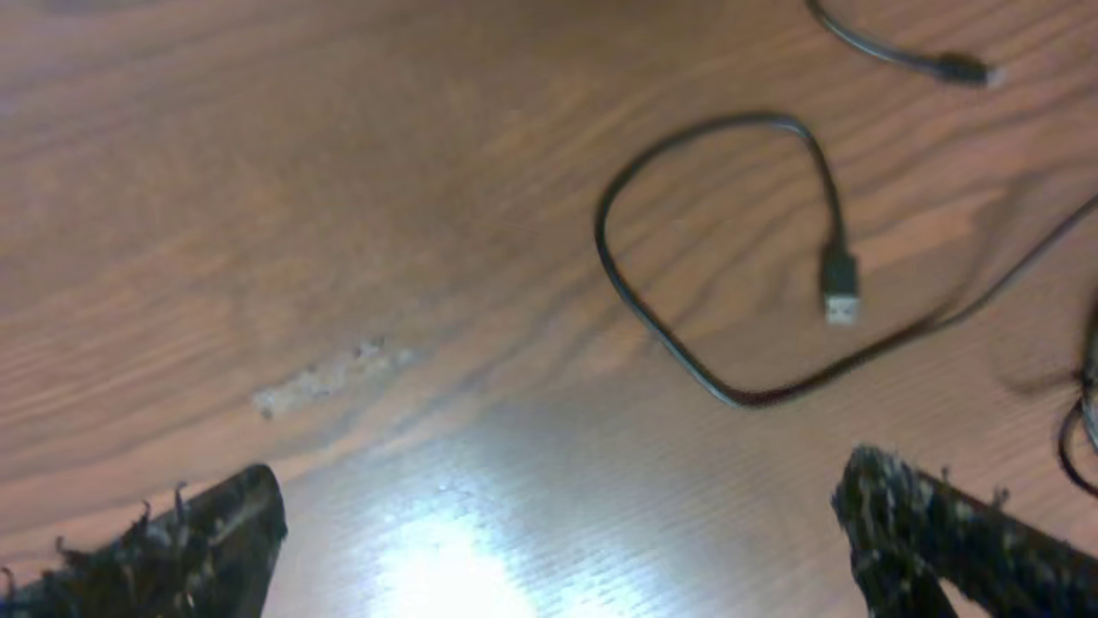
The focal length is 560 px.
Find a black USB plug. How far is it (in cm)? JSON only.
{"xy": [841, 263], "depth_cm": 27.2}
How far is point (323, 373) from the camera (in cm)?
27.4
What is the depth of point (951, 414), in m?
0.286
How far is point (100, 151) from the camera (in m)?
0.261
